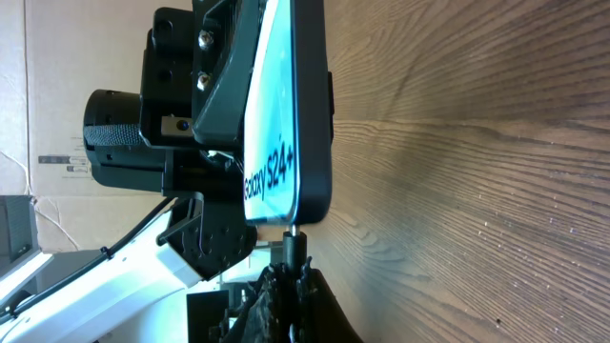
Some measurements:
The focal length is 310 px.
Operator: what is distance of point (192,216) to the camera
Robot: Approx. 25.1 cm
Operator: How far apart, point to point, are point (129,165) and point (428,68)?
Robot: Approx. 29.5 cm
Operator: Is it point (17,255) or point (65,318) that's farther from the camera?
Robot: Point (17,255)
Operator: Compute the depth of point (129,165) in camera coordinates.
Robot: Approx. 22.3 cm
